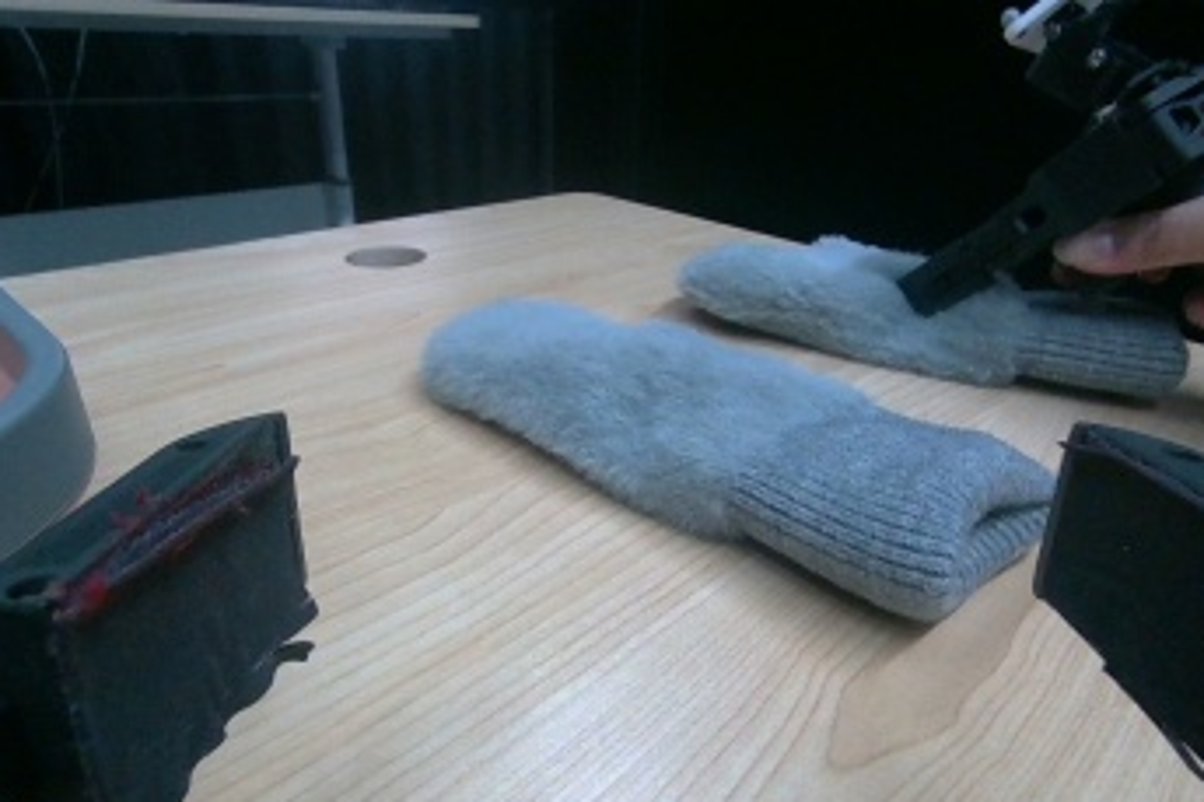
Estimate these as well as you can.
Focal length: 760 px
(1) Report the depth value at the fluffy grey mitten at (x=726, y=439).
Solution: Somewhere near 23.0 centimeters.
(2) Next: overall length of the fluffy grey mitten at (x=726, y=439).
Solution: Around 21.1 centimeters long.
